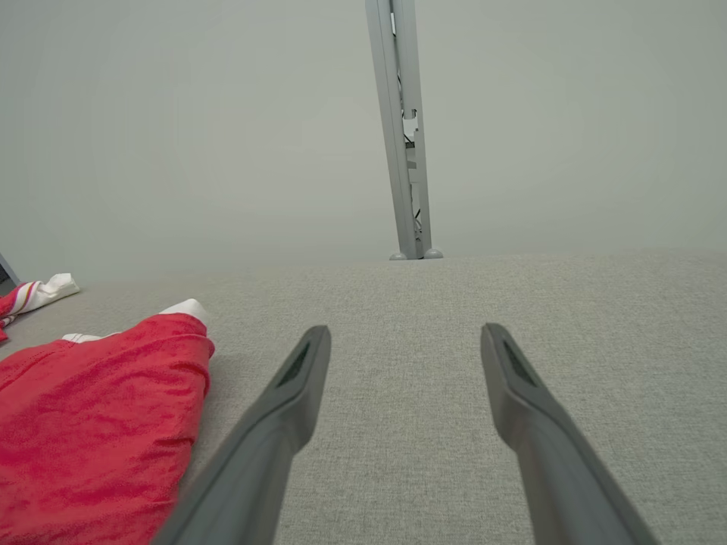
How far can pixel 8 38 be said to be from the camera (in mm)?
716

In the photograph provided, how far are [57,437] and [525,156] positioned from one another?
2.294ft

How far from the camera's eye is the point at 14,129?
2.630 feet

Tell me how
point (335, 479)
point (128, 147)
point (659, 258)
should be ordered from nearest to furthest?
point (335, 479) < point (659, 258) < point (128, 147)

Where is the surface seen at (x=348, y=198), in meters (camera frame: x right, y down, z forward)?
(-0.028, -0.142, 0.747)

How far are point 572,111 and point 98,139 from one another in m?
0.872

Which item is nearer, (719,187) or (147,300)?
(147,300)

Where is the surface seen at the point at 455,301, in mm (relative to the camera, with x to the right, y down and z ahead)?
(90, 28, 359)

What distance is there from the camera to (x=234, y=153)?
74.6 cm

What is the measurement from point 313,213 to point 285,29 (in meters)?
0.305

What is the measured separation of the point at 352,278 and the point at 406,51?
1.352ft

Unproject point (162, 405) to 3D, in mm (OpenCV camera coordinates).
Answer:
(-123, 82, 236)

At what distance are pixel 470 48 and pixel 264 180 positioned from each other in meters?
0.431

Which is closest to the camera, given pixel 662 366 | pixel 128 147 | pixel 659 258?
pixel 662 366

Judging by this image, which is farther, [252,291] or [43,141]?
[43,141]

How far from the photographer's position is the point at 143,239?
0.879 meters

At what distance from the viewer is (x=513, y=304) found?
0.338 metres

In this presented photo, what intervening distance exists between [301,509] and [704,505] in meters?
0.214

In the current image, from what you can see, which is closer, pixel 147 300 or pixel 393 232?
pixel 147 300

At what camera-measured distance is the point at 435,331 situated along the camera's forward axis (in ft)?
1.042

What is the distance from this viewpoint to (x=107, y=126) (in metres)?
0.767

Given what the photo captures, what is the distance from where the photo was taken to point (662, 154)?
59.9 centimetres

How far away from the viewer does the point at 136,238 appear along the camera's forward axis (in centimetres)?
88.0
